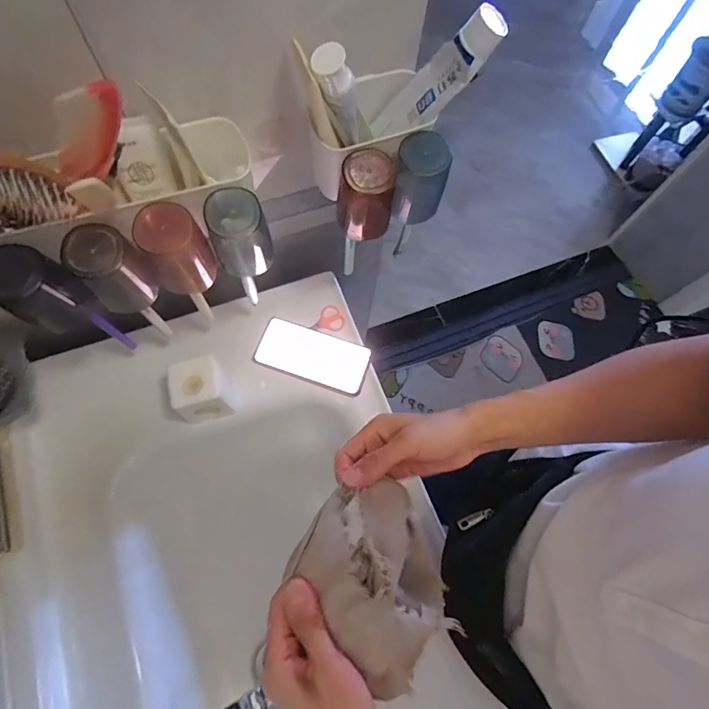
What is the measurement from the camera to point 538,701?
0.372m

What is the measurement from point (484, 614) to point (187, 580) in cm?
40.9

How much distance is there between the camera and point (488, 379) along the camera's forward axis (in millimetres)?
1469

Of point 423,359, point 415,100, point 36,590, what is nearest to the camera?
point 415,100

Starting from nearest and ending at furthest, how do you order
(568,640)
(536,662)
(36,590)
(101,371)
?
1. (568,640)
2. (536,662)
3. (36,590)
4. (101,371)

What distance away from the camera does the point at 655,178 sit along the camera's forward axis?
5.540ft

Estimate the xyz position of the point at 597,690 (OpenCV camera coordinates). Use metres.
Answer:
(0.166, 0.229, 0.291)

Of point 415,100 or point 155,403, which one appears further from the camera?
point 155,403

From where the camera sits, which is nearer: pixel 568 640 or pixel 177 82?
pixel 568 640

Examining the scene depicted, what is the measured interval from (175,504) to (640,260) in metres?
1.693

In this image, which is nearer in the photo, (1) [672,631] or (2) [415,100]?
(1) [672,631]

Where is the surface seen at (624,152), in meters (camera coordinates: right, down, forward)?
(1.157, -0.864, 1.827)

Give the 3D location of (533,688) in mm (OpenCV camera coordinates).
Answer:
(158, 294, 376)

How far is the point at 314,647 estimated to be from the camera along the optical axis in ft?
0.935

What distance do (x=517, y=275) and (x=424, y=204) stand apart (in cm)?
125.0

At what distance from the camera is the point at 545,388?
37.3 cm

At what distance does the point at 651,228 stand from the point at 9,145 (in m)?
1.718

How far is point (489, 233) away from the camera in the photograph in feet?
5.431

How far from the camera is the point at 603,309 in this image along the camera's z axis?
1.548 meters

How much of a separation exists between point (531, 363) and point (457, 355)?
0.257 metres

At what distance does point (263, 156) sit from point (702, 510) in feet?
1.652

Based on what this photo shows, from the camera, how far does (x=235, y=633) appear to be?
0.592 m

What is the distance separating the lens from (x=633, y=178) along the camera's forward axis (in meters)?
1.712
